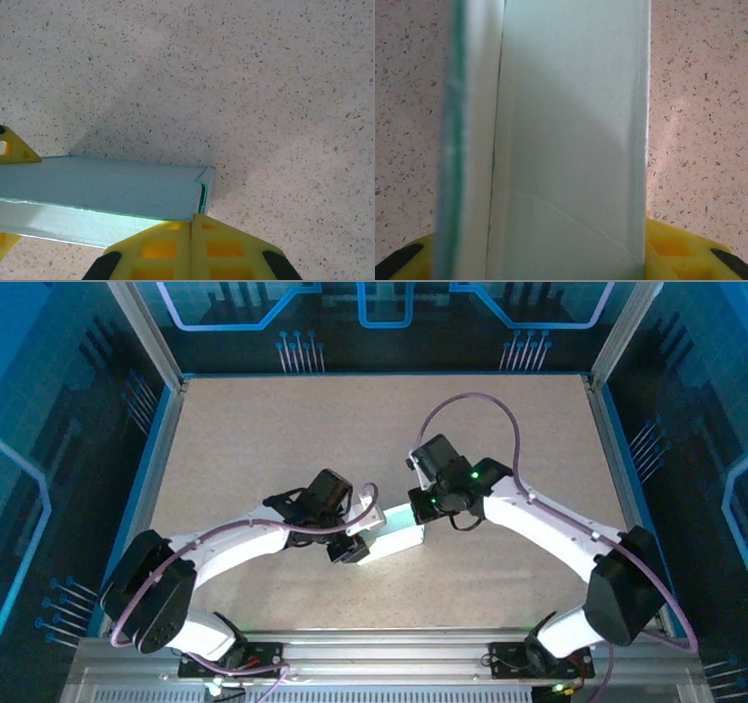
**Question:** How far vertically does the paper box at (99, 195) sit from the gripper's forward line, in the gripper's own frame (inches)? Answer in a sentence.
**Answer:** Go 0.4 inches up.

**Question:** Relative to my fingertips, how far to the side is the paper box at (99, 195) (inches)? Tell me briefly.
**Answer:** About 1.5 inches to the left.

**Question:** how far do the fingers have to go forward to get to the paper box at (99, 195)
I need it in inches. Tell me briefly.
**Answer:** 0.3 inches.

